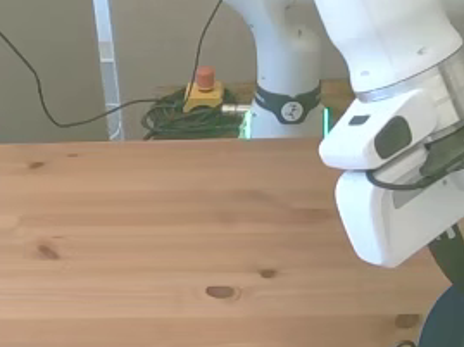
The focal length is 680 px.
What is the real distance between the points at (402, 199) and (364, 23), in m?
0.133
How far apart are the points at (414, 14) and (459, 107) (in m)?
0.075
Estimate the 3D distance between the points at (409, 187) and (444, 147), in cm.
3.9
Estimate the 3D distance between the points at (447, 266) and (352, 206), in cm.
10.7
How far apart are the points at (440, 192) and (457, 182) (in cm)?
1.8
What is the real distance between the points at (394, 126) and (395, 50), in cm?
5.4
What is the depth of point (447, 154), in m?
0.522
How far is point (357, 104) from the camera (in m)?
0.529
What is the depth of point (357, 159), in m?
0.483
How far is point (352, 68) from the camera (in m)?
0.512
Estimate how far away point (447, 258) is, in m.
0.534
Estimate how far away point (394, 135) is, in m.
0.484
